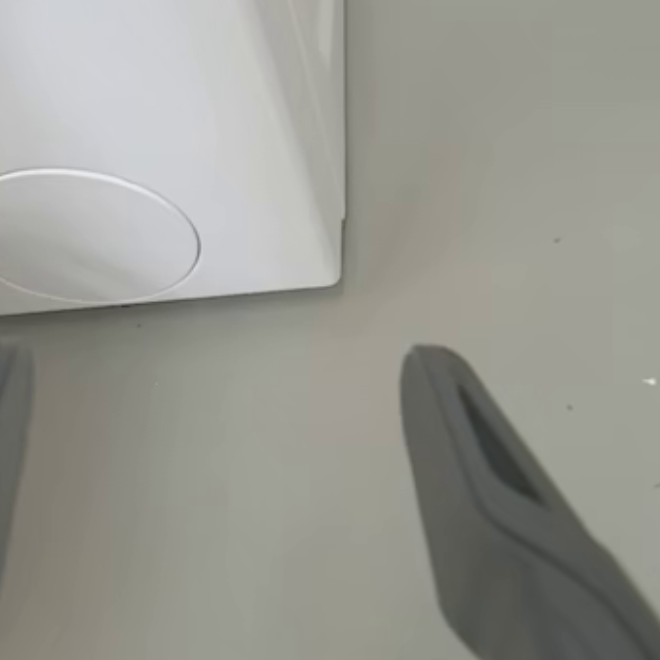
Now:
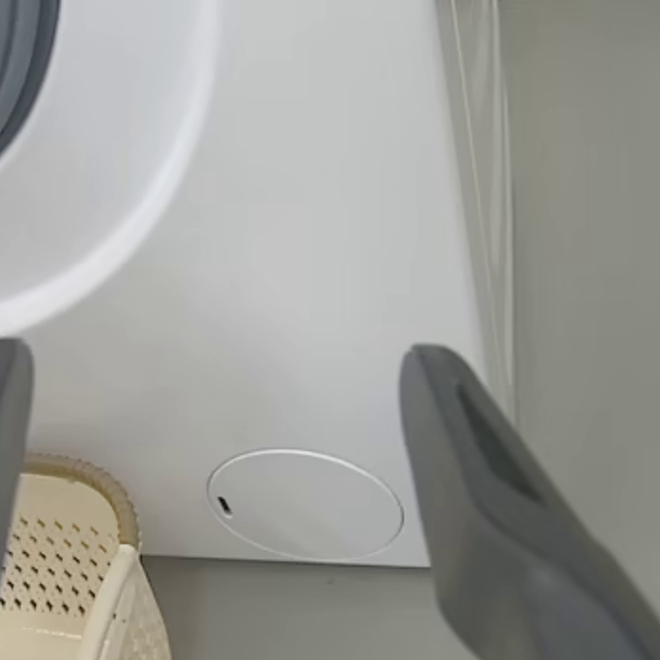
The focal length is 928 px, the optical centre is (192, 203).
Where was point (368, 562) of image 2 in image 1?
[173, 297]
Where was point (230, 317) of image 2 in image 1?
out of view
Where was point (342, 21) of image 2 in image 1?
out of view
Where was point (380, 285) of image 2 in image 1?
out of view
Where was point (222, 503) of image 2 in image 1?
out of view
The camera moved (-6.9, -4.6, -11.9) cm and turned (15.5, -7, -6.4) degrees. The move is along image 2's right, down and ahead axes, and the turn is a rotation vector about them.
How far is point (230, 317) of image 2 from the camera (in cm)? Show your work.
In image 1: out of view, so can't triangulate
Depth ~ 41.9 cm
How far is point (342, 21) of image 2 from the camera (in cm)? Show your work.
In image 1: out of view, so can't triangulate
Depth ~ 31.8 cm
